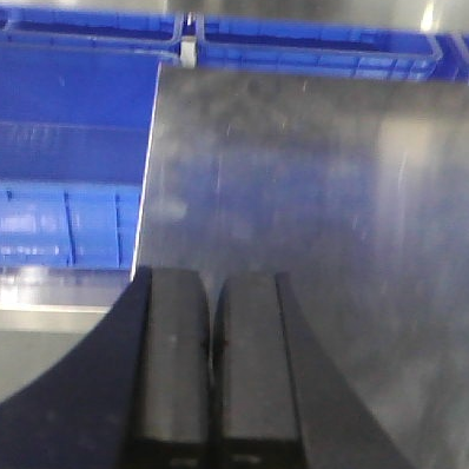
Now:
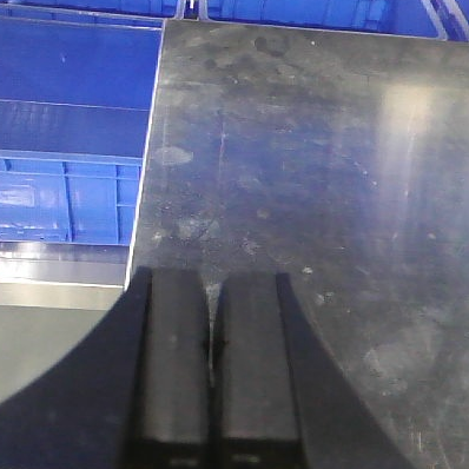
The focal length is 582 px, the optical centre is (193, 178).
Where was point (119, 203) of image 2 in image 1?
[119, 228]
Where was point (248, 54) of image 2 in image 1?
[240, 101]
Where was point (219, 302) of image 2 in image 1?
on the gripper
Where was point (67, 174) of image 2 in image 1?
[68, 202]
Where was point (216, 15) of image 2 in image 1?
[213, 35]
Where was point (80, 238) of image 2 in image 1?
[81, 263]
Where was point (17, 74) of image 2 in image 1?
[17, 98]
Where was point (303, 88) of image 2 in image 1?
[295, 133]
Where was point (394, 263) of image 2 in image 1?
[382, 316]
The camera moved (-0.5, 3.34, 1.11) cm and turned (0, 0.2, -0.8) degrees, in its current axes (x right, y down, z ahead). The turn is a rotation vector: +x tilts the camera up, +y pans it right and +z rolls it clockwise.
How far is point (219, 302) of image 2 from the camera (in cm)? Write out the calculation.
Same point in image 1: it moves with the camera, so can't triangulate
Depth by eye ≈ 10.7 cm
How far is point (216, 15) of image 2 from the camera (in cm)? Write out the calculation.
Same point in image 1: (213, 35)
Lens distortion: small
Without the rotation = (213, 35) rotated by (0, -0.2, 0.8) degrees = (213, 35)
Shift in y = 35 - 15 = 20 px
Pixels from centre = 35 - 178 = -143 px
Depth = (focal length × move down - pixels from centre × move ahead) / shift = (582 × 3.34 - (-143) × 1.11) / 20 = (1943.88 - (-158.73)) / 20 = 2102.61 / 20 = 105.1 cm
